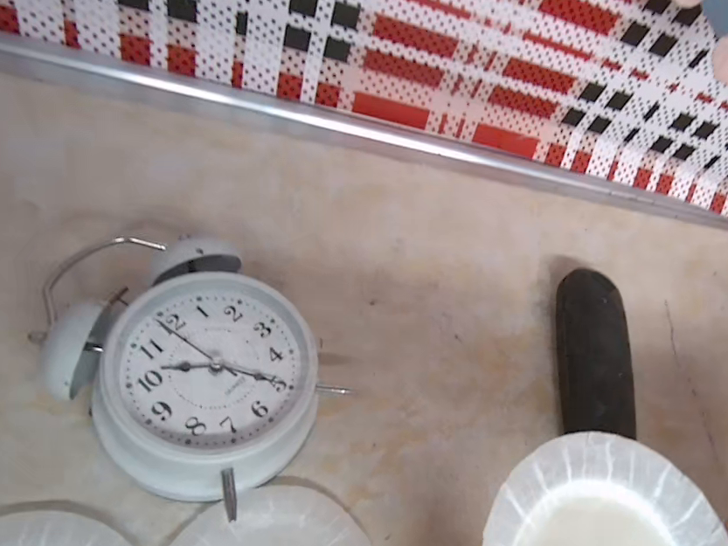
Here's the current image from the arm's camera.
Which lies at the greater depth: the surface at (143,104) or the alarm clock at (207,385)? The surface at (143,104) is further.
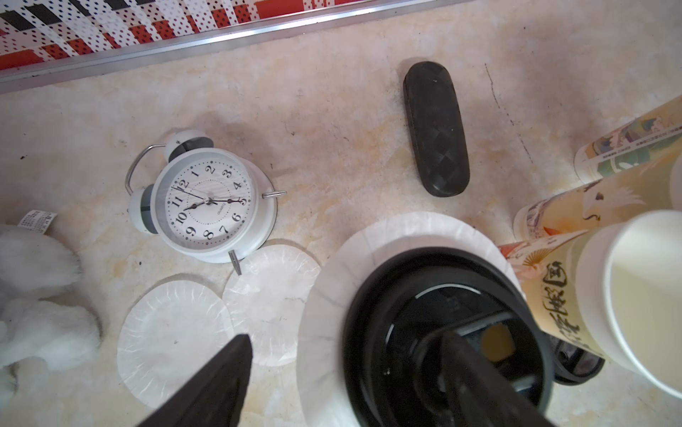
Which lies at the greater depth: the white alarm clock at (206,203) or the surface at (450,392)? The white alarm clock at (206,203) is further.
